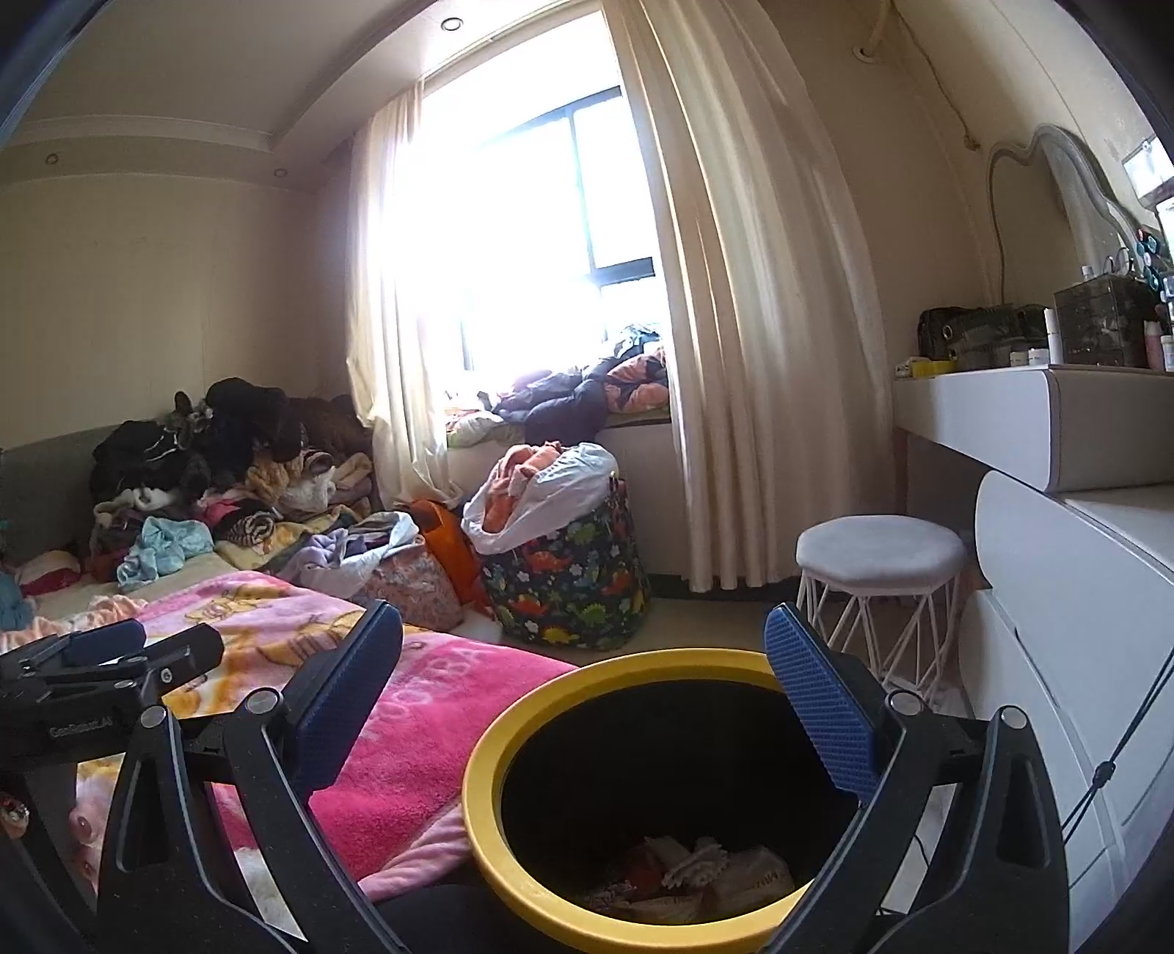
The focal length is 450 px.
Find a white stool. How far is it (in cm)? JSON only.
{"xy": [882, 555], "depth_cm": 65.4}
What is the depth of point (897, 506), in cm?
113.3
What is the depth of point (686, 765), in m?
0.342
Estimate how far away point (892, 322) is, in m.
1.056
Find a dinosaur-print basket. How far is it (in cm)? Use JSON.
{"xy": [577, 584], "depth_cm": 126.8}
